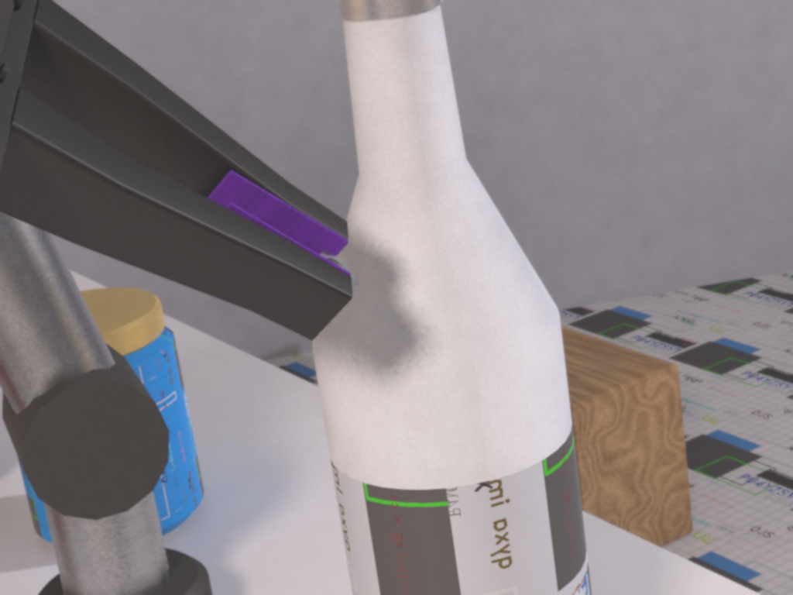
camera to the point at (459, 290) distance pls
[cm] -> 48.5cm
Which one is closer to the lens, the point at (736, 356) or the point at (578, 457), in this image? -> the point at (578, 457)
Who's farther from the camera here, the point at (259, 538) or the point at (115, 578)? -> the point at (259, 538)
